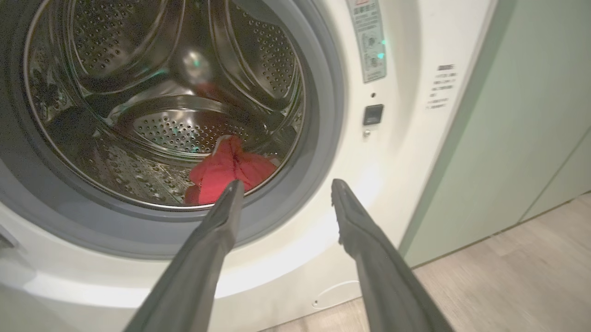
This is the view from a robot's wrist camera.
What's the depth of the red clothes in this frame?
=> 44.5 cm.
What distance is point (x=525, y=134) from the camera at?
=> 34.7 cm.
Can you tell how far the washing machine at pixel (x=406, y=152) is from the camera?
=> 27.5 cm.
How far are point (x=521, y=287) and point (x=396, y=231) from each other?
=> 49.4 cm.
